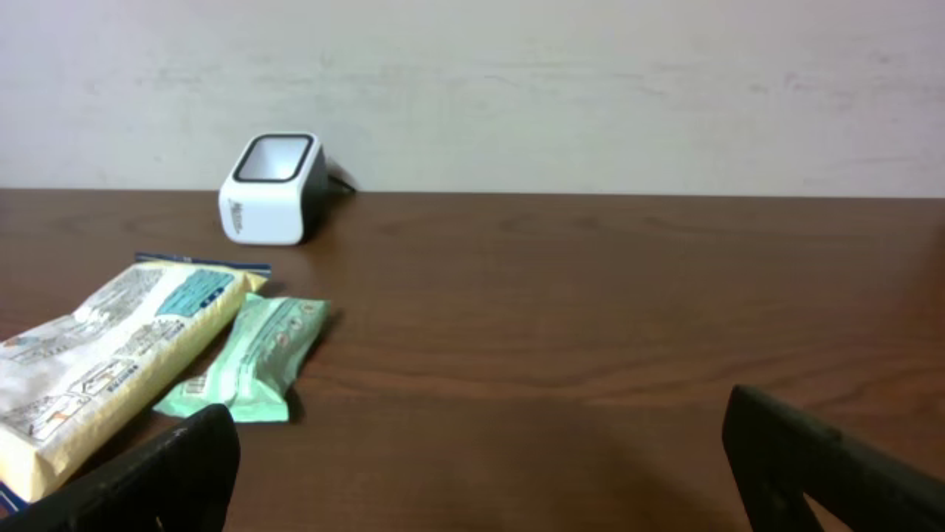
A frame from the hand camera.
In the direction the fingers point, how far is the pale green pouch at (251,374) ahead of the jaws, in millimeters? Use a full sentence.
The pale green pouch at (251,374) lies ahead of the gripper tips, along the gripper axis, by 159 mm.
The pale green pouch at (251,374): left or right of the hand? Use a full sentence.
The lateral correction needed for the pale green pouch at (251,374) is to the left.
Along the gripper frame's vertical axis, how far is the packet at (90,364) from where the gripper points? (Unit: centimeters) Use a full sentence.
In the tool frame, the vertical correction needed to align with the packet at (90,364) is 10.6 cm down.
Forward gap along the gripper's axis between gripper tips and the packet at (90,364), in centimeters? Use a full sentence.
Depth-wise, along the approach, the packet at (90,364) lies in front of the fingers by 16.6 cm.
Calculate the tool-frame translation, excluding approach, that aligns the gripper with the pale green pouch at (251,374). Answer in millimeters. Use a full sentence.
The in-plane displacement from the gripper axis to the pale green pouch at (251,374) amounts to 130 mm to the left and 107 mm down.
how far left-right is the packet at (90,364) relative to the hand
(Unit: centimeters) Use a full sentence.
I need to move sideways to line up with the packet at (90,364), and the move is 23.3 cm to the left.
